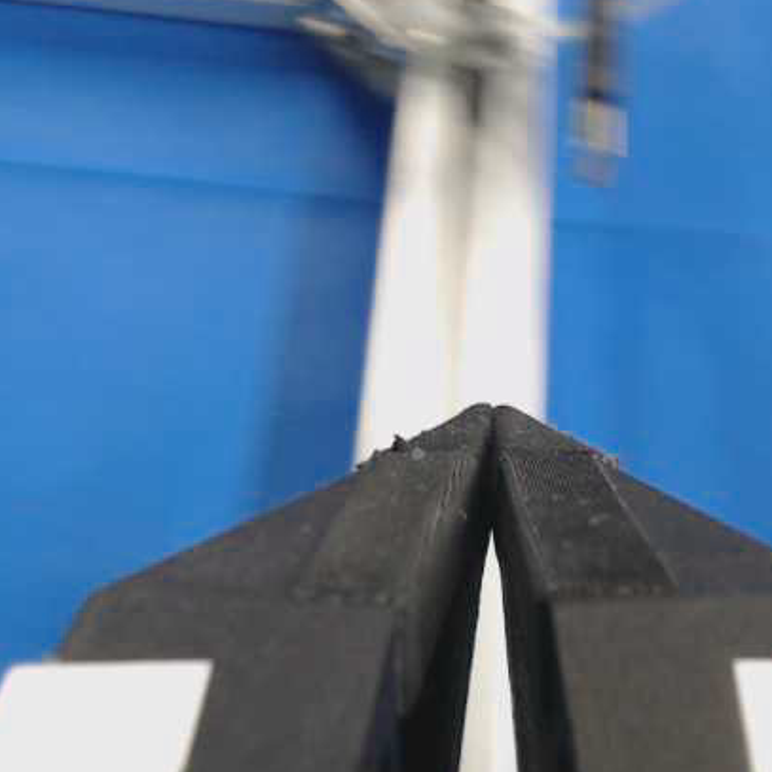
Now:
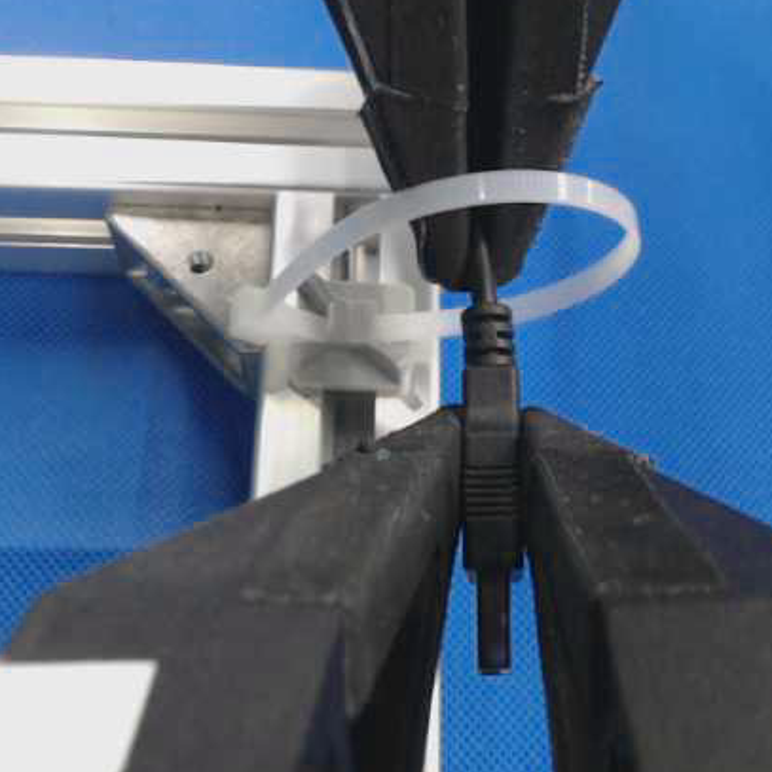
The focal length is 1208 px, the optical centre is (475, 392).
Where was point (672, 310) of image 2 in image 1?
[695, 89]
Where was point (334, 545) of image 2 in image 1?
on the gripper
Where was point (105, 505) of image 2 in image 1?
[281, 168]
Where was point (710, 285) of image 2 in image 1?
[723, 77]
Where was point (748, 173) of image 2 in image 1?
[752, 13]
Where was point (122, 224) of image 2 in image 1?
out of view
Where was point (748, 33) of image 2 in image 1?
out of view
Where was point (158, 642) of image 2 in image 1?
on the gripper
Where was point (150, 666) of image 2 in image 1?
on the gripper
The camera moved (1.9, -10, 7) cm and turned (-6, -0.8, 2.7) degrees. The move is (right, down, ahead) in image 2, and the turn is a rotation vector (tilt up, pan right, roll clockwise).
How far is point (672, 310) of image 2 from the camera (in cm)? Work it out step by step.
Match in image 1: (695, 89)
Lens distortion: small
With the camera's turn undone = (695, 89) rotated by (6, 0.8, -2.7) degrees = (702, -62)
Parallax in y = -62 − 310 = -372 px
Pixels from centre = -62 − 392 = -454 px
Depth = (focal length × move down − pixels from centre × move ahead) / parallax = (1208 × (-10) − (-454) × 7) / (-372) = (-12080 − (-3178)) / (-372) = -8902 / (-372) = 23.9 cm
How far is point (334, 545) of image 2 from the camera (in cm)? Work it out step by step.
Match in image 1: it moves with the camera, so can't triangulate
Depth by eye ≈ 9.0 cm
